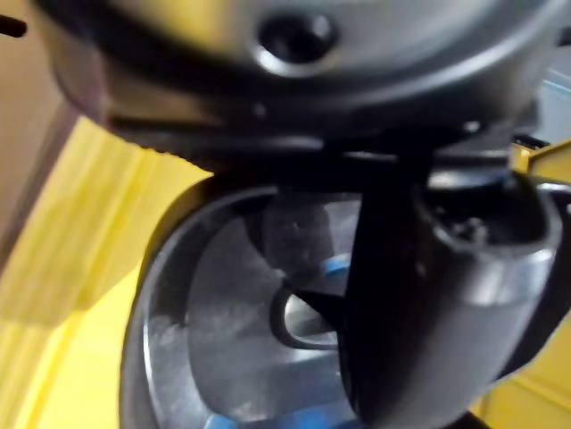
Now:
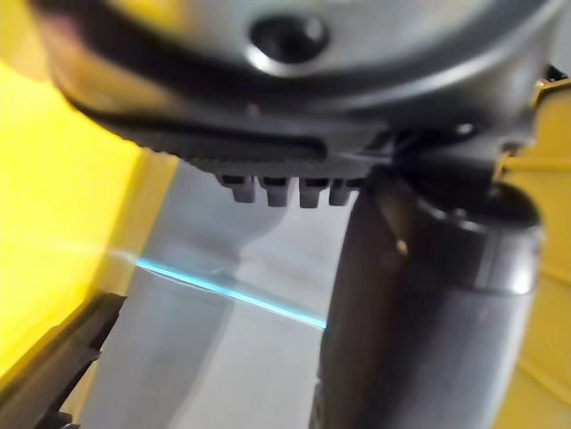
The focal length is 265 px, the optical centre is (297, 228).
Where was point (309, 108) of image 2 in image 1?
moved
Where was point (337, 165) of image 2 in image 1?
on the gripper
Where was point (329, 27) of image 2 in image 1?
moved
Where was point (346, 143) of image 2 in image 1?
on the gripper
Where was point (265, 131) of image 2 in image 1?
on the gripper
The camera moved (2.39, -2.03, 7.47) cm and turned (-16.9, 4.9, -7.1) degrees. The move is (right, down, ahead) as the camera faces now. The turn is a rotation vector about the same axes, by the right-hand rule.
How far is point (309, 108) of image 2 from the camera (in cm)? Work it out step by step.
In image 1: it moved, so can't triangulate
Estimated depth ≈ 4.8 cm
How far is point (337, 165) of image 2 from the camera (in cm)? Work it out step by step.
In image 1: it moves with the camera, so can't triangulate
Estimated depth ≈ 6.6 cm
